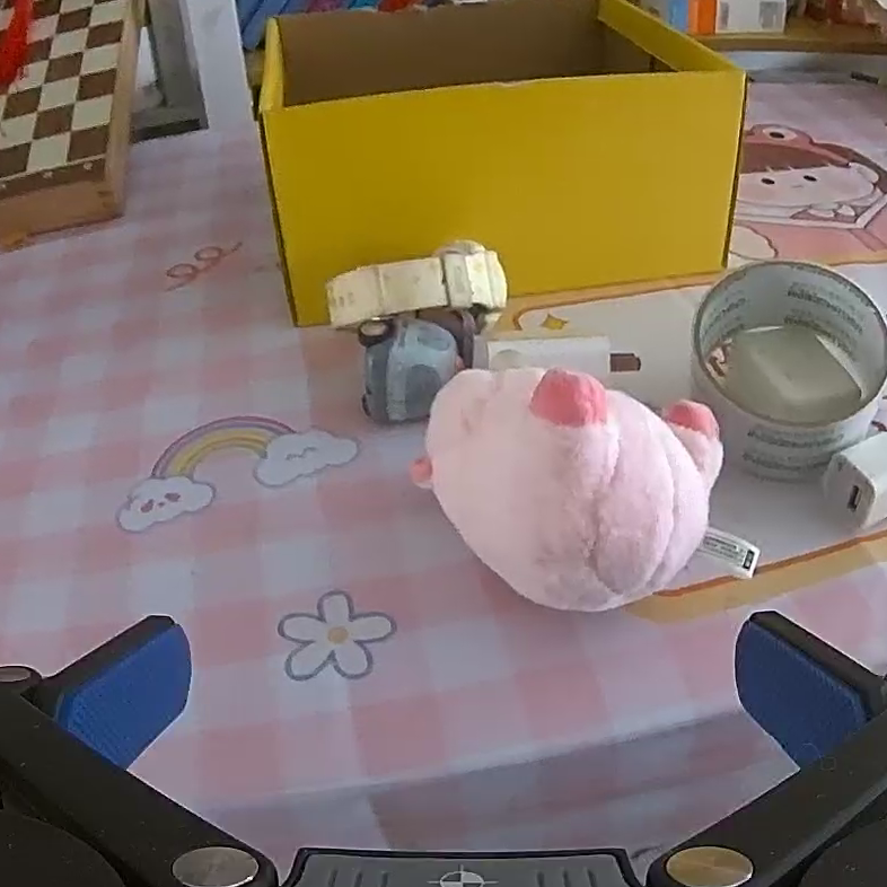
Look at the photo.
[request] In a list sorted by increasing x-coordinate, would an object exactly at the image centre come after or before the chessboard located at 50,89?
[reply] after
[request] Which side edge of the image, left or right, would the white plug cube located at 871,483 reach if pushed sideways along the longest route out?
[reply] left
[request] Suppose the robot's fingers can barely span the pink plush pig. Would they span the white plug cube located at 871,483?
[reply] yes
[request] Suppose the image is mirrored across its vertical midline. Is the chessboard located at 50,89 then left or right of centre?
[reply] right
[request] Is the list [the cream watch, the pink plush pig] already sorted by image x from smallest to largest, with x growing rightward?
[reply] yes
[request] After a horizontal mirror of the image, is the white plug cube located at 871,483 found to the left or right of the pink plush pig?
[reply] left
